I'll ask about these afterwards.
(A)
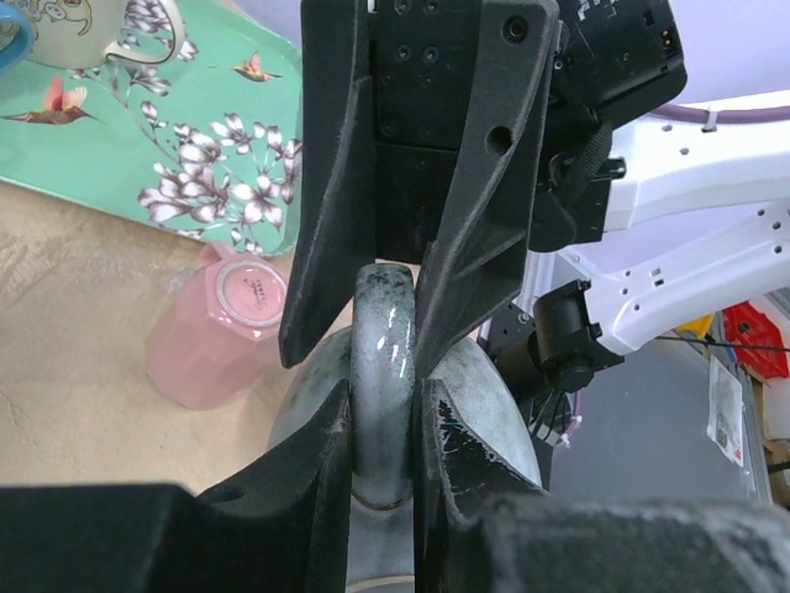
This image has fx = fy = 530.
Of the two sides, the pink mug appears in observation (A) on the left.
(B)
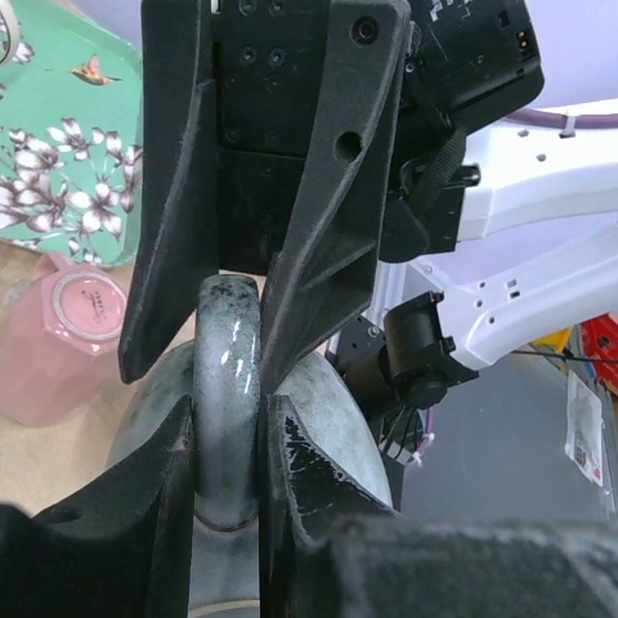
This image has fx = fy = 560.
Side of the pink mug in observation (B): left.
